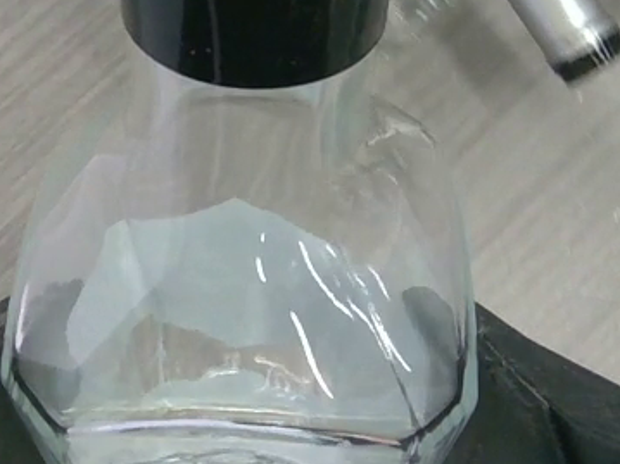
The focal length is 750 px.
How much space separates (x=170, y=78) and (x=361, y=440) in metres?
0.050

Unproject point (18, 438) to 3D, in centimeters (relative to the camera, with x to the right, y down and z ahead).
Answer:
(-4.4, 3.1, 10.9)

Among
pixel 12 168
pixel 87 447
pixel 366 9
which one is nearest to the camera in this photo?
pixel 366 9

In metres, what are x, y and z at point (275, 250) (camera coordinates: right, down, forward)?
(-0.004, 0.002, 0.084)

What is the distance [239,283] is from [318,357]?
13mm

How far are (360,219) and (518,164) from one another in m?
0.318

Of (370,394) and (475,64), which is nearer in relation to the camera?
(370,394)

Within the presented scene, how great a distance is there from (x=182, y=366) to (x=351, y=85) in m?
0.038

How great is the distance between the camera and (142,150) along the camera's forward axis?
3.20 inches

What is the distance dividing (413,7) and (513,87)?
0.066 m

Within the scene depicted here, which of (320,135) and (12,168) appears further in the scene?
(12,168)

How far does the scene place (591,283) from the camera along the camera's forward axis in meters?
0.381

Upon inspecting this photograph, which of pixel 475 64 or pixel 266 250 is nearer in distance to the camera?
pixel 266 250

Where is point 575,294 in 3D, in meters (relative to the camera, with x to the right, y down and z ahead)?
(0.130, 0.030, 0.381)

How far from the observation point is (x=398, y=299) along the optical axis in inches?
3.49

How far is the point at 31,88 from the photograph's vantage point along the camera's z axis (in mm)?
381

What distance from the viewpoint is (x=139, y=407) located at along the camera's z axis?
89 mm

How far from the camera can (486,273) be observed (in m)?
0.380

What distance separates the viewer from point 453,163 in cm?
38.4

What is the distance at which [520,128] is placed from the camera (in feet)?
1.268

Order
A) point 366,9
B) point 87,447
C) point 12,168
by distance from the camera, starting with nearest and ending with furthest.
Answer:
1. point 366,9
2. point 87,447
3. point 12,168

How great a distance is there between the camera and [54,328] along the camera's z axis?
0.090 metres
